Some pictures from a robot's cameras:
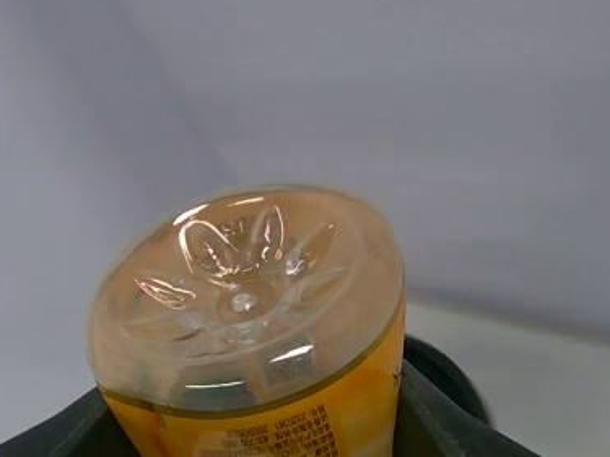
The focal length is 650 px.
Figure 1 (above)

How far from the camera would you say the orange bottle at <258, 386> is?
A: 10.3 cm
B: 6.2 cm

A

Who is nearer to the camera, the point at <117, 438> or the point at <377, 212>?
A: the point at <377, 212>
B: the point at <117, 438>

B

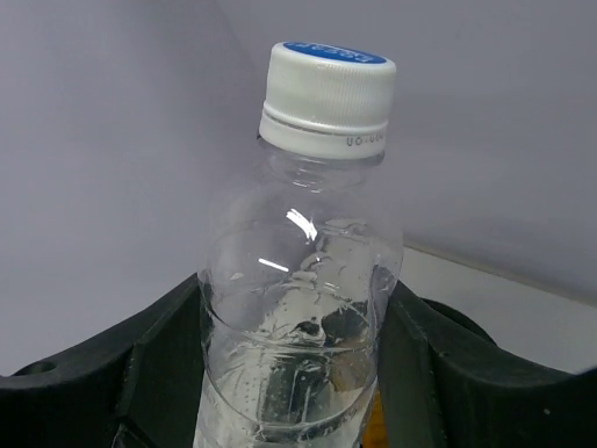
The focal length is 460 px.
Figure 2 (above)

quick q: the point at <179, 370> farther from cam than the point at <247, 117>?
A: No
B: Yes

A

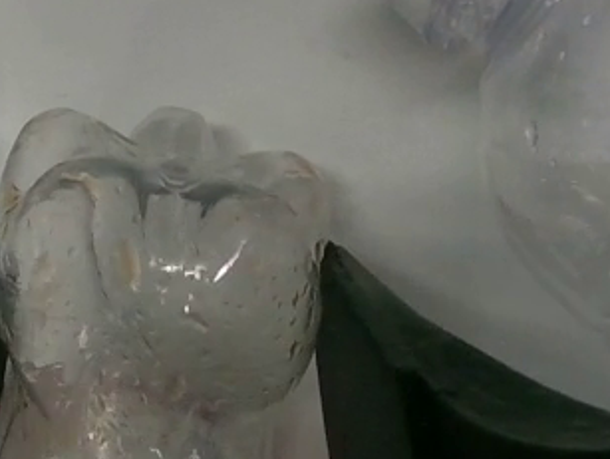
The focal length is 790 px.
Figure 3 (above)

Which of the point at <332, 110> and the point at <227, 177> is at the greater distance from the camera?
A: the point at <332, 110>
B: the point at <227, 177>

A

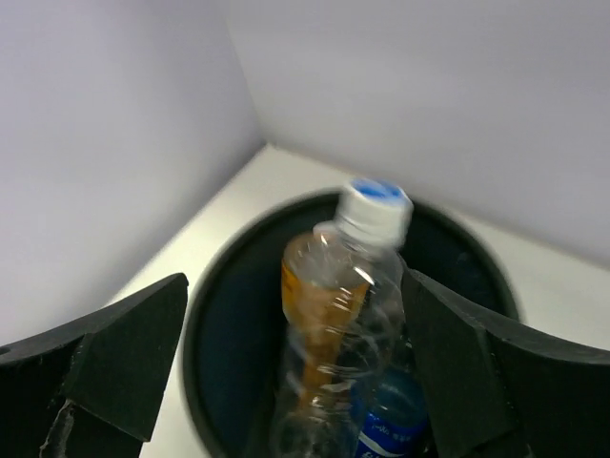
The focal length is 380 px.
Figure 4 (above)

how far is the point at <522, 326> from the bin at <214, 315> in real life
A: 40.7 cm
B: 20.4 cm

B

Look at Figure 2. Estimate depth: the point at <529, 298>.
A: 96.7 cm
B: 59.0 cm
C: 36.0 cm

B

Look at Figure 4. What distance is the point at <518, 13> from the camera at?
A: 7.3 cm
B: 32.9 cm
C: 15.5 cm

B

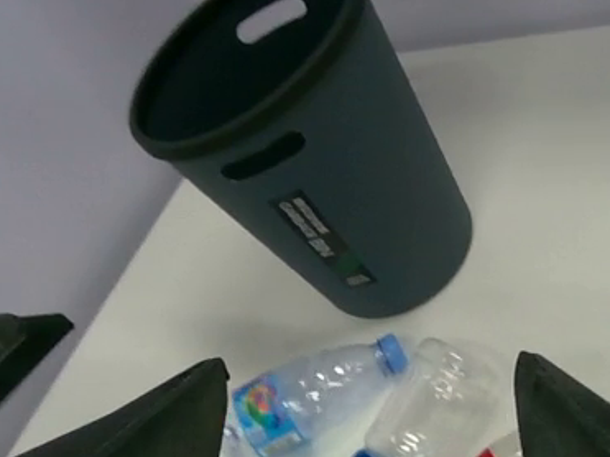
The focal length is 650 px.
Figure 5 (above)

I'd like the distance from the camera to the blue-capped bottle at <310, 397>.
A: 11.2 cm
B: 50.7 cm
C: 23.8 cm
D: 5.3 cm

B

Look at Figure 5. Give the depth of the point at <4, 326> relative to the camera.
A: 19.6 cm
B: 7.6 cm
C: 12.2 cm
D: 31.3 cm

D

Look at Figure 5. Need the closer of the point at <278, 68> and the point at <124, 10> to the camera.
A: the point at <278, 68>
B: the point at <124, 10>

A

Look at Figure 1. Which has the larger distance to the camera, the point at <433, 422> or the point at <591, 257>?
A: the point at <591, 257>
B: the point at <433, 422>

A

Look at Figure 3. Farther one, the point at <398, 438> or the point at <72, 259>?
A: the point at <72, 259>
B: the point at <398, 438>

A

